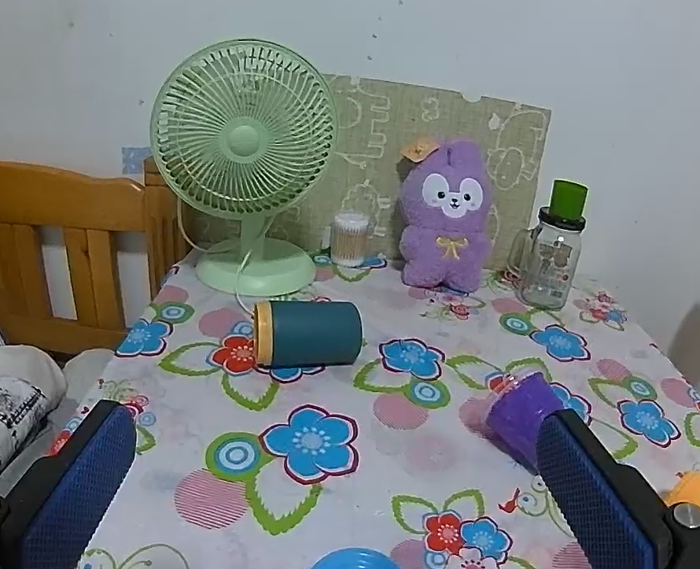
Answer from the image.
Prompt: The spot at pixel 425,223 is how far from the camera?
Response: ~69.0 centimetres

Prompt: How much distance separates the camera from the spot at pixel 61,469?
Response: ~7.7 centimetres

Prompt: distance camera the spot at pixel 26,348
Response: ~64.0 centimetres

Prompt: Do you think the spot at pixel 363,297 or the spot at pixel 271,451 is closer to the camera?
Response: The spot at pixel 271,451

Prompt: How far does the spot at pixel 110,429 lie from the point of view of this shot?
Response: ~9.5 centimetres

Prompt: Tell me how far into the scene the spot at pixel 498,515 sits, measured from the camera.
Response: ~34.3 centimetres

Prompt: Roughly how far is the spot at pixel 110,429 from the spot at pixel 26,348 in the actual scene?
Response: ~71.6 centimetres

